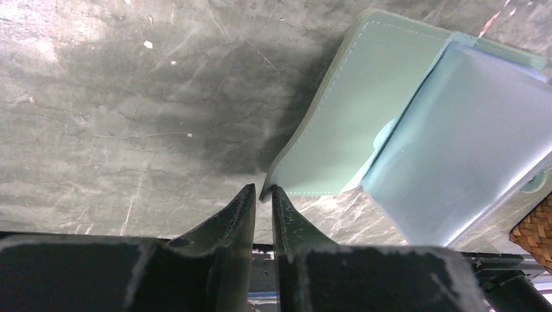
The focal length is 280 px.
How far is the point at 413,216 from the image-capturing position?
0.15 metres

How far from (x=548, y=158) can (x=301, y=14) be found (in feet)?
0.37

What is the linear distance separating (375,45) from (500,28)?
8.1cm

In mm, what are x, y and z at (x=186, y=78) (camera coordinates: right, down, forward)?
(-38, -34, 119)

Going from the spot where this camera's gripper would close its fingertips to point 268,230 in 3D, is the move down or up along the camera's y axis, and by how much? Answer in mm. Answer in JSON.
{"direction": "down", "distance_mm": 35}

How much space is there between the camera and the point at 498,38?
0.15 m

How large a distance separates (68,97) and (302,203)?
0.14 metres

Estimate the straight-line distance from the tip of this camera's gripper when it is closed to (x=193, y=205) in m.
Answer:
0.05

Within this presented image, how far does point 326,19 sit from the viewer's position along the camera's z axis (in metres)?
0.12

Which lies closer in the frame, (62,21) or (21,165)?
(62,21)

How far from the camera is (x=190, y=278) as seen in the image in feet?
0.15

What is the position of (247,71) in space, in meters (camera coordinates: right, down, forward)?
(-0.012, -0.038, 0.125)

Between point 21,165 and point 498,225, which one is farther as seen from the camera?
point 498,225

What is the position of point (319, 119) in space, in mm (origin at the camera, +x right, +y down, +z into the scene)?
(22, -19, 138)

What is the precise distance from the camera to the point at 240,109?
135mm

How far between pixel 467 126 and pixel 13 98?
190 mm

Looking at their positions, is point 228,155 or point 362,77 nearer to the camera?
point 362,77

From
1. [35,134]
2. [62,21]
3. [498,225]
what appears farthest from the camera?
[498,225]

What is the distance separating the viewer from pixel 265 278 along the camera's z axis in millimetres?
241

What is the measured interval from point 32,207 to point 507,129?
0.22 m

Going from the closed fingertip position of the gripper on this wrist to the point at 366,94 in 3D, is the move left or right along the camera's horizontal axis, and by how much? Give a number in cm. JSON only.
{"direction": "right", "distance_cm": 5.0}

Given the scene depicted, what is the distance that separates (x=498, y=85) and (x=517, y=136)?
23mm

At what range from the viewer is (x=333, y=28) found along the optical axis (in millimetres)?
123

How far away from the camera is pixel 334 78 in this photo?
0.13 m

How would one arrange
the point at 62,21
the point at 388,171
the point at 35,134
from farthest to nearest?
1. the point at 388,171
2. the point at 35,134
3. the point at 62,21

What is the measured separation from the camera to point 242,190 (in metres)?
0.13

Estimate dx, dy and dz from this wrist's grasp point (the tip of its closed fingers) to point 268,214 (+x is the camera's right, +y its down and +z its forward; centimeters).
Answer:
(0.2, 2.1, 4.2)
